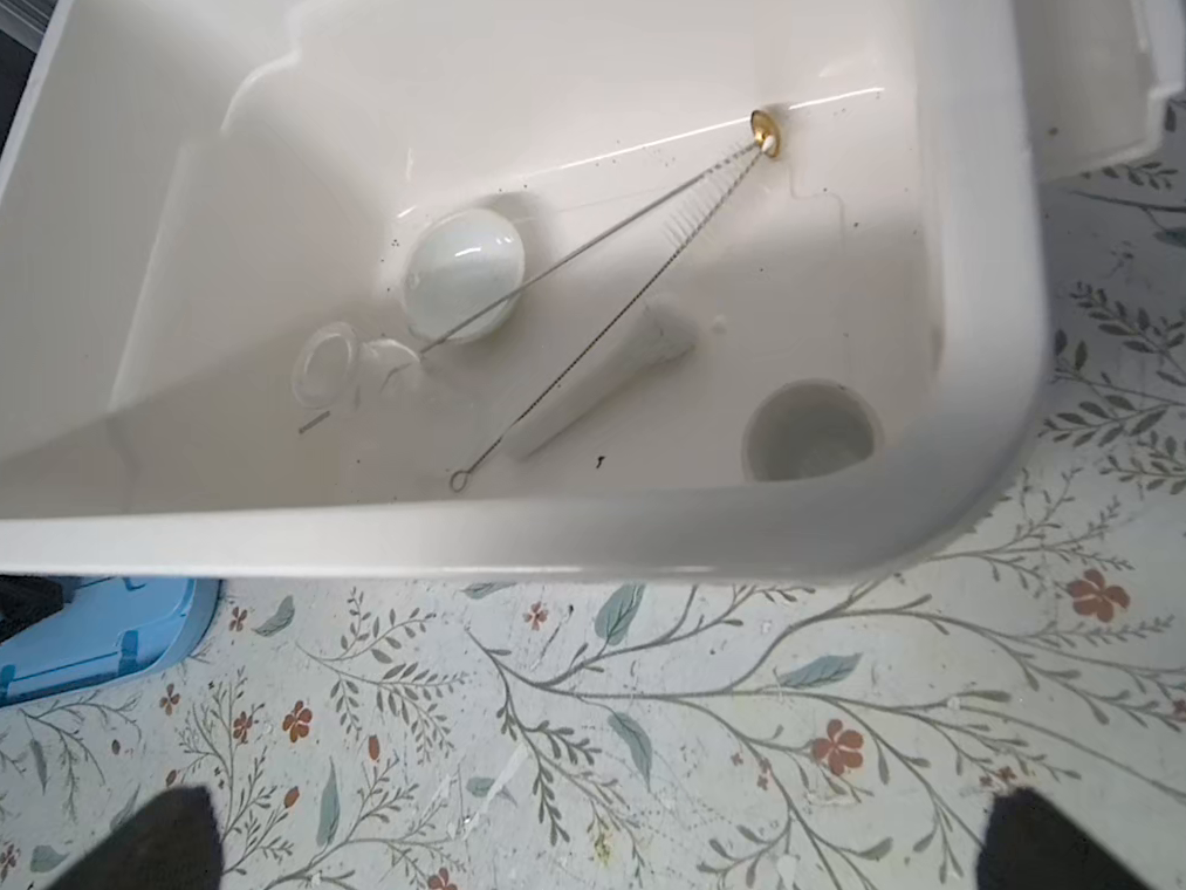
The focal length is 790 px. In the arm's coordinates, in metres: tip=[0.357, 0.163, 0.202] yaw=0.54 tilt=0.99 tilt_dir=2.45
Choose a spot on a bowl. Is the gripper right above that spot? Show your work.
Bowl: at (467, 272)
Spot straight below the gripper: (863, 796)
Error right in the picture ≈ -0.148 m
Error up in the picture ≈ 0.211 m
Picture right, in the arm's axes = (cos(yaw), sin(yaw)) = (cos(0.54), sin(0.54)) = (0.858, 0.514)
Picture up, in the arm's axes = (-sin(yaw), cos(yaw)) = (-0.514, 0.858)
Move = error right * picture right + error up * picture up = -0.148 * (0.858, 0.514) + 0.211 * (-0.514, 0.858) = (-0.235, 0.105) m
Target = tip + move = (0.357, 0.163) + (-0.235, 0.105) = (0.122, 0.268) m
Distance to move = sqrt((-0.235)^2 + 0.105^2) = 0.257 m
Lined up (within 0.02 m)? 0.257 >= 0.02, so no
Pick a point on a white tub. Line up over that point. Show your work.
White tub: at (370, 553)
Spot straight below the gripper: (863, 796)
Error right in the picture ≈ -0.053 m
Error up in the picture ≈ 0.041 m
Picture right, in the arm's axes = (cos(yaw), sin(yaw)) = (cos(0.54), sin(0.54)) = (0.858, 0.514)
Picture up, in the arm's axes = (-sin(yaw), cos(yaw)) = (-0.514, 0.858)
Move = error right * picture right + error up * picture up = -0.053 * (0.858, 0.514) + 0.041 * (-0.514, 0.858) = (-0.067, 0.008) m
Target = tip + move = (0.357, 0.163) + (-0.067, 0.008) = (0.290, 0.171) m
Distance to move = sqrt((-0.067)^2 + 0.008^2) = 0.067 m
Already lined up (within 0.02 m)? 0.067 >= 0.02, so no
